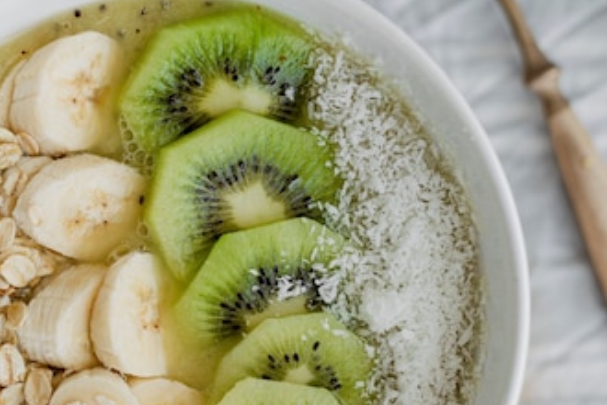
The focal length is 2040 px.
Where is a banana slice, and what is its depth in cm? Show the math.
Position in the image: (81, 205)
Edges: (15, 218), (142, 192)
Apparent size = √((142 − 15)² + (218 − 192)²) = 130 px
Real size ≈ 3.1 cm
Depth = focal length × real size / apparent size = 2040 × 3.1 / 130 = 48.6 cm
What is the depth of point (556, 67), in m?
0.526
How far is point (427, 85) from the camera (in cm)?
48.0
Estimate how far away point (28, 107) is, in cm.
48.5
